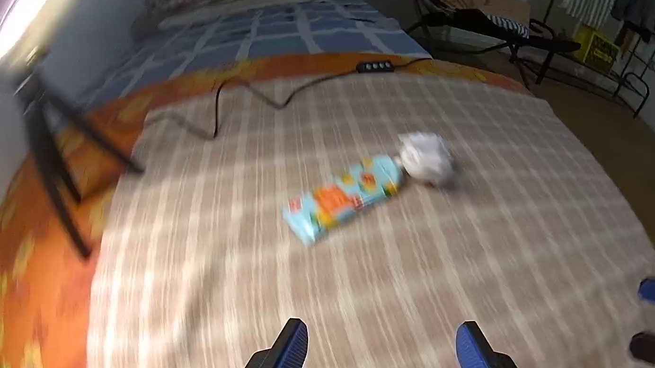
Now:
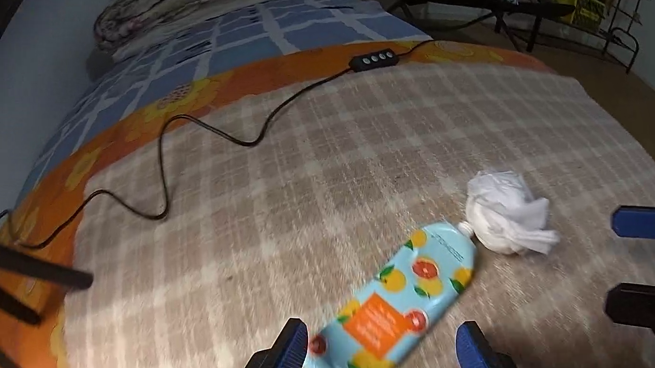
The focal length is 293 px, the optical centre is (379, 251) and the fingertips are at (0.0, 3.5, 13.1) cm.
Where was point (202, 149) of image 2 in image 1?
[244, 103]
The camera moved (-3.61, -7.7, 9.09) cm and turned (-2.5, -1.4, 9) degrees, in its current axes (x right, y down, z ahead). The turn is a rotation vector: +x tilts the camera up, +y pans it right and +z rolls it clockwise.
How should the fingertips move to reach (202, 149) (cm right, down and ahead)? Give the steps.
Match in image 1: (244, 103)
Lens distortion: too large to triangulate
Depth ≈ 19.3 cm
Right of the camera ≈ -14.2 cm
Down from the camera ≈ -8.2 cm
From the fingertips = (right, down, depth) − fingertips = (-14.2, -8.2, 19.3) − (0.0, 3.5, 13.1) = (-14.2, -11.7, 6.2) cm
Would the fingertips close on that exact spot? no
